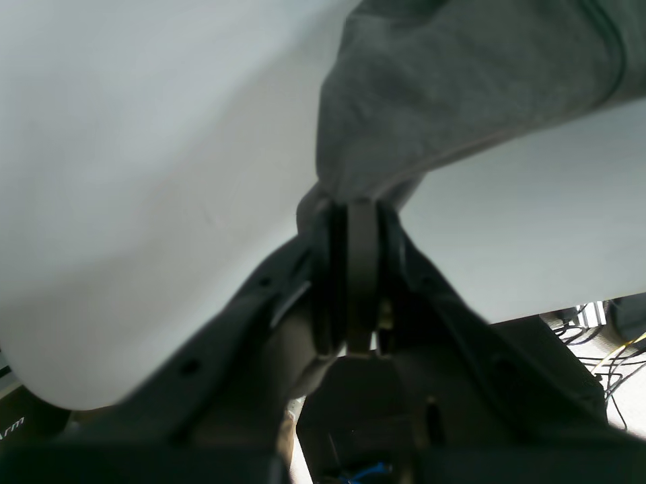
Q: how far away is the spot at column 130, row 427 from the camera in this shot
A: 5.3cm
Q: Looking at this photo, what's the depth of the spot at column 195, row 377?
A: 6.2cm
Q: Distance between the spot at column 130, row 427 and the spot at column 534, row 146 please
A: 20.4cm
Q: Determine the distance from the spot at column 204, row 105 to the spot at column 39, row 292.
A: 18.4cm
Q: Which is closer to where the photo was taken from, the spot at column 534, row 146 or the spot at column 109, row 304?
A: the spot at column 534, row 146
